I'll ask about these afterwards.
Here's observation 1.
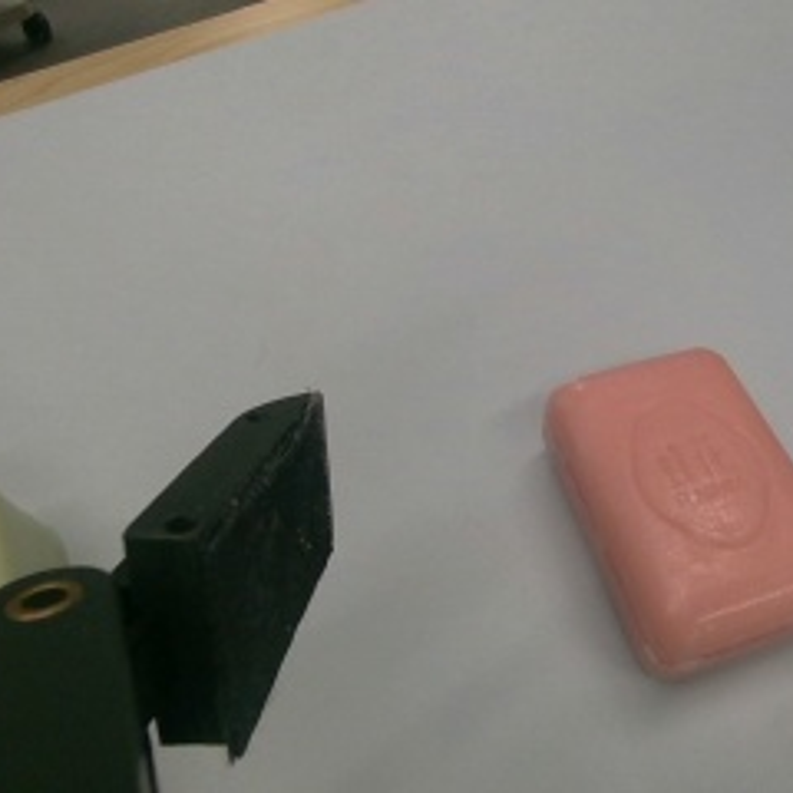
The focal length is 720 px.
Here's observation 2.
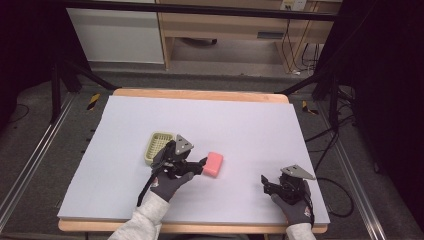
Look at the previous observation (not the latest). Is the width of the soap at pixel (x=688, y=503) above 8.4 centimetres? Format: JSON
{"value": false}

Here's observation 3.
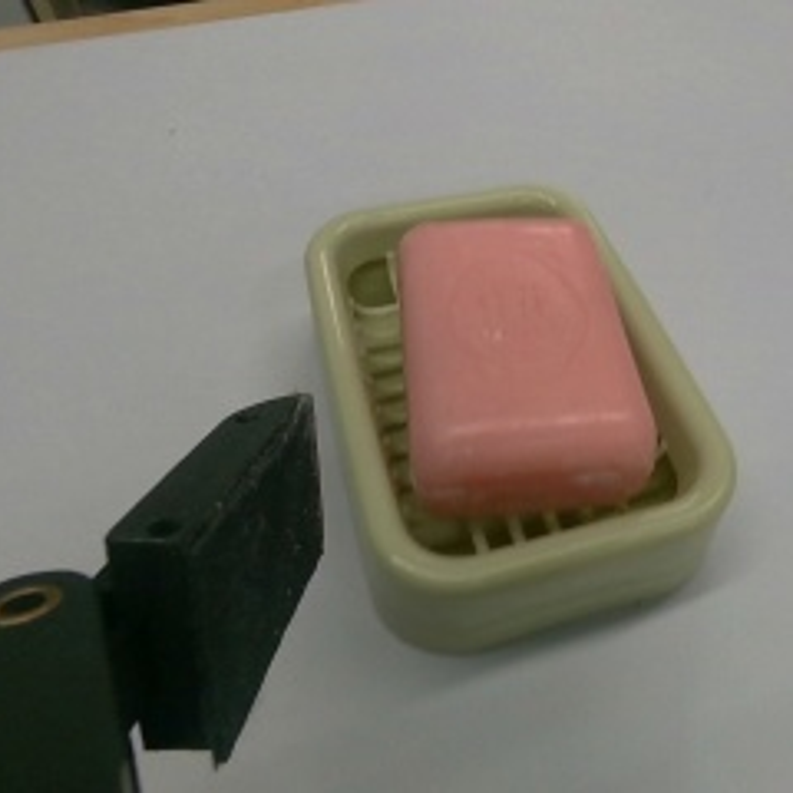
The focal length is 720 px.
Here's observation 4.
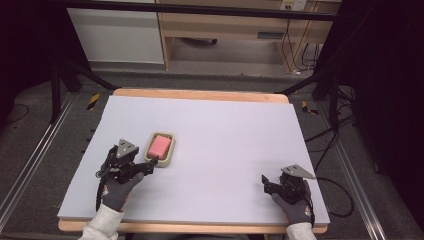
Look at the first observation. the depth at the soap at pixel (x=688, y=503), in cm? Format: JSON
{"value_cm": 16.8}

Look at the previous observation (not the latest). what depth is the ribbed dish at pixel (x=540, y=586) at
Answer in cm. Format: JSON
{"value_cm": 15.0}

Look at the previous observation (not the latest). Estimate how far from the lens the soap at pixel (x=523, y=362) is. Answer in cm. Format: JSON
{"value_cm": 16.1}

